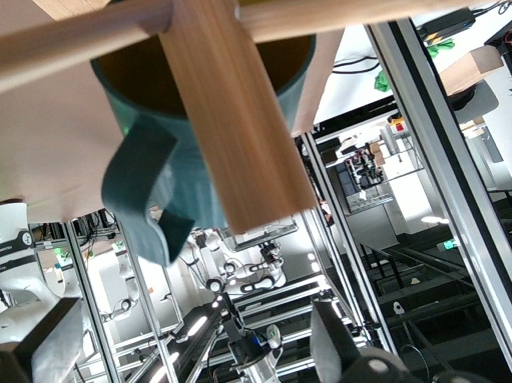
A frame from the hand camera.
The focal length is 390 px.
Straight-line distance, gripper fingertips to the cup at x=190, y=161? 71 mm
